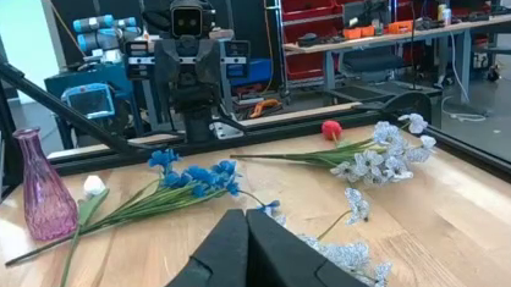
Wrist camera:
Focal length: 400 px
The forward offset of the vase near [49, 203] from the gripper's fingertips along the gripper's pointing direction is 35.3 cm.
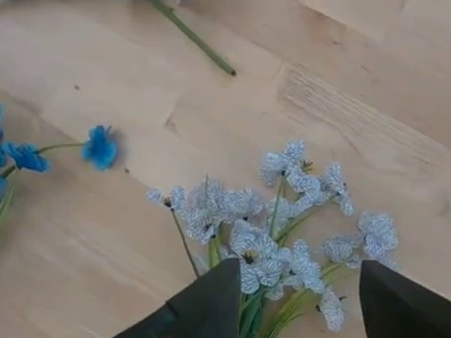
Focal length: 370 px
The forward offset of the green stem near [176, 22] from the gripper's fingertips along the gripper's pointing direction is 23.8 cm.
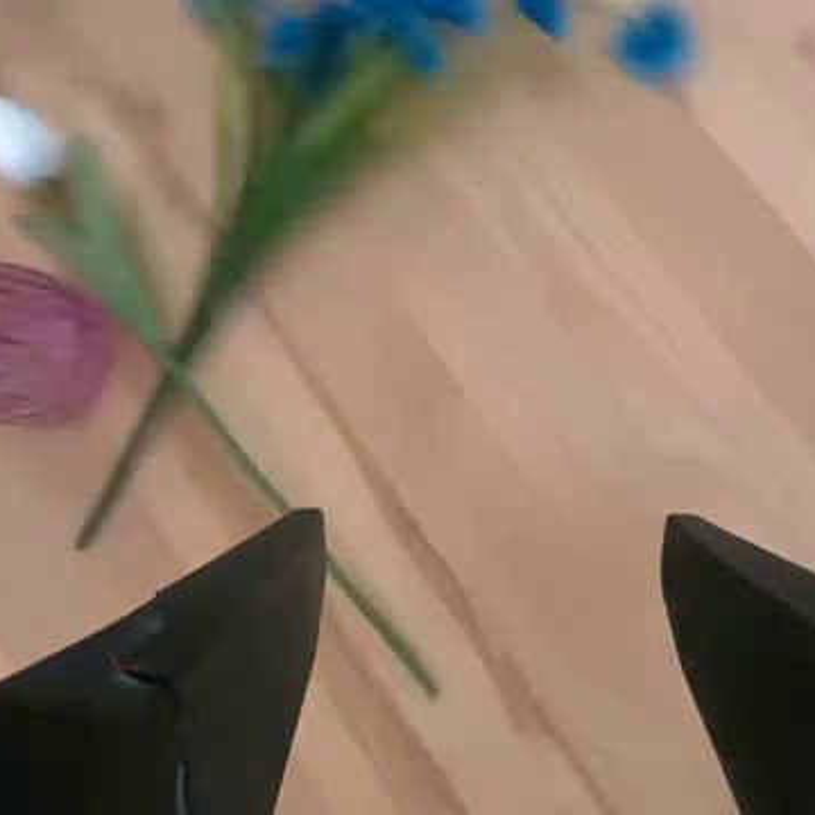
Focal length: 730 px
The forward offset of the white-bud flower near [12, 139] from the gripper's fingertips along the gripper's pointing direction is 23.5 cm.
